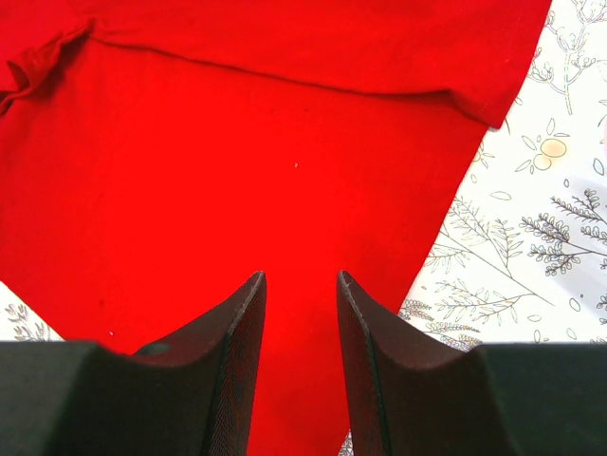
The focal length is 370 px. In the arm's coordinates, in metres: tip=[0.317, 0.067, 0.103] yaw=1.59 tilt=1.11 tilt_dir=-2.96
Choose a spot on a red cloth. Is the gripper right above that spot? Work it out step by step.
Red cloth: at (165, 175)
Spot straight below the gripper: (348, 292)
Error right in the image ≈ -0.143 m
Error up in the image ≈ 0.094 m
Image right, in the arm's axes = (cos(yaw), sin(yaw)) = (cos(1.59), sin(1.59)) = (-0.019, 1.000)
Image up, in the arm's axes = (-sin(yaw), cos(yaw)) = (-1.000, -0.019)
Move = error right × image right + error up × image up = -0.143 × (-0.019, 1.000) + 0.094 × (-1.000, -0.019) = (-0.091, -0.145) m
New position = tip + move = (0.317, 0.067) + (-0.091, -0.145) = (0.226, -0.078) m
Length of the move = √((-0.091)² + (-0.145)²) = 0.171 m
Lined up (within 0.02 m)? 0.171 ≥ 0.02, so no
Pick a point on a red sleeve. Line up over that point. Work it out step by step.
Red sleeve: at (467, 47)
Spot straight below the gripper: (348, 292)
Error right in the image ≈ 0.082 m
Error up in the image ≈ 0.146 m
Image right, in the arm's axes = (cos(yaw), sin(yaw)) = (cos(1.59), sin(1.59)) = (-0.019, 1.000)
Image up, in the arm's axes = (-sin(yaw), cos(yaw)) = (-1.000, -0.019)
Move = error right × image right + error up × image up = 0.082 × (-0.019, 1.000) + 0.146 × (-1.000, -0.019) = (-0.148, 0.079) m
New position = tip + move = (0.317, 0.067) + (-0.148, 0.079) = (0.169, 0.146) m
Length of the move = √((-0.148)² + 0.079²) = 0.168 m
Lined up before moving (within 0.02 m)? 0.168 ≥ 0.02, so no
